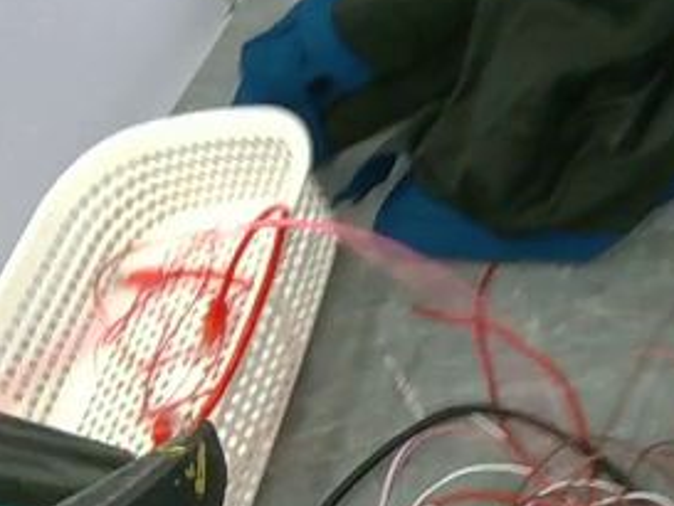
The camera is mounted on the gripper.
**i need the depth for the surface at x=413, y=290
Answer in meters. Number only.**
0.639

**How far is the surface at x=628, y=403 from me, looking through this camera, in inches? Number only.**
20.0

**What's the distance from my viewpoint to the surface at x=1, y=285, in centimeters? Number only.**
72.2

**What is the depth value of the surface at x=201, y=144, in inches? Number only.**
29.0

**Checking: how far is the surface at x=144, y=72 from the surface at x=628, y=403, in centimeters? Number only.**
64.1

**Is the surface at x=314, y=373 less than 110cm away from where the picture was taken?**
yes

